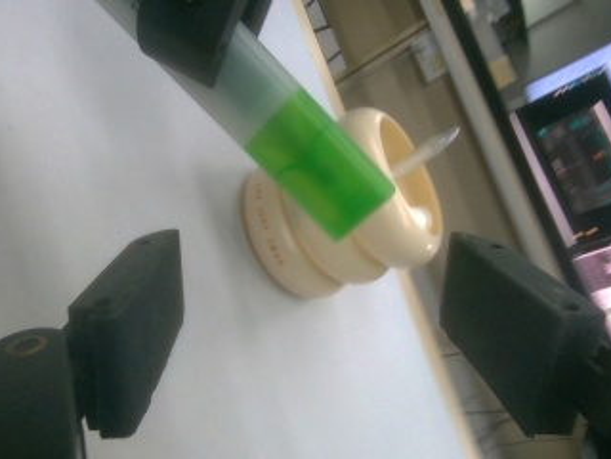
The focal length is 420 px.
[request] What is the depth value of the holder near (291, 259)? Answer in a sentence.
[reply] The holder near (291, 259) appears at a camera distance of 248 millimeters.
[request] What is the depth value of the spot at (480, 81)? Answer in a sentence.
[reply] The spot at (480, 81) appears at a camera distance of 1080 millimeters.
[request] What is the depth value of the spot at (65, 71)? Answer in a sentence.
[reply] The spot at (65, 71) appears at a camera distance of 194 millimeters.
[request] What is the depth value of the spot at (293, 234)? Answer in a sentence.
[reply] The spot at (293, 234) appears at a camera distance of 244 millimeters.
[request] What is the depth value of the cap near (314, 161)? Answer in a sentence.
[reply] The cap near (314, 161) appears at a camera distance of 114 millimeters.
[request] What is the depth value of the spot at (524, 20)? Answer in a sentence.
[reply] The spot at (524, 20) appears at a camera distance of 4115 millimeters.
